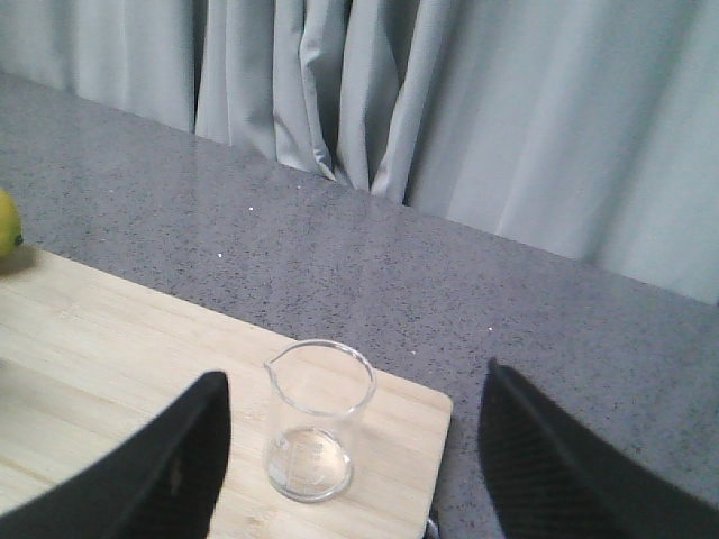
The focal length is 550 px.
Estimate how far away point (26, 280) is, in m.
0.359
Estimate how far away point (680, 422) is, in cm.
38.9
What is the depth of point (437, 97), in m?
0.600
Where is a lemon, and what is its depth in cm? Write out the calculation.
Location: (11, 229)
Endpoints: (11, 195), (11, 252)
Apparent size = 252 − 195 = 57 px
True size ≈ 3.6 cm
Depth = focal length × true size / apparent size = 550 × 3.6 / 57 = 34.7 cm
